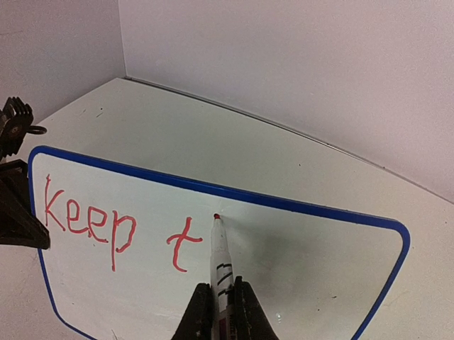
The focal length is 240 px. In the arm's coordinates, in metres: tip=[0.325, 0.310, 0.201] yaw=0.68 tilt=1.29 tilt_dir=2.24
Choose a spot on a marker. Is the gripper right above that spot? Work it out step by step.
Marker: at (224, 331)
Spot straight below the gripper: (227, 293)
Error right in the image ≈ -0.003 m
Error up in the image ≈ -0.020 m
Image right, in the arm's axes = (cos(yaw), sin(yaw)) = (cos(0.68), sin(0.68)) = (0.778, 0.629)
Image up, in the arm's axes = (-sin(yaw), cos(yaw)) = (-0.629, 0.778)
Move = error right × image right + error up × image up = -0.003 × (0.778, 0.629) + (-0.020) × (-0.629, 0.778) = (0.010, -0.017) m
New position = tip + move = (0.325, 0.310) + (0.010, -0.017) = (0.335, 0.293) m
Length of the move = √(0.010² + (-0.017)²) = 0.01972 m
Lined up (within 0.02 m)? 0.01972 < 0.02, so yes
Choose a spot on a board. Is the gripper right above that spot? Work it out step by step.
Board: at (125, 262)
Spot straight below the gripper: (227, 293)
Error right in the image ≈ -0.072 m
Error up in the image ≈ 0.040 m
Image right, in the arm's axes = (cos(yaw), sin(yaw)) = (cos(0.68), sin(0.68)) = (0.778, 0.629)
Image up, in the arm's axes = (-sin(yaw), cos(yaw)) = (-0.629, 0.778)
Move = error right × image right + error up × image up = -0.072 × (0.778, 0.629) + 0.040 × (-0.629, 0.778) = (-0.081, -0.014) m
New position = tip + move = (0.325, 0.310) + (-0.081, -0.014) = (0.244, 0.296) m
Length of the move = √((-0.081)² + (-0.014)²) = 0.082 m
Lined up (within 0.02 m)? 0.082 ≥ 0.02, so no
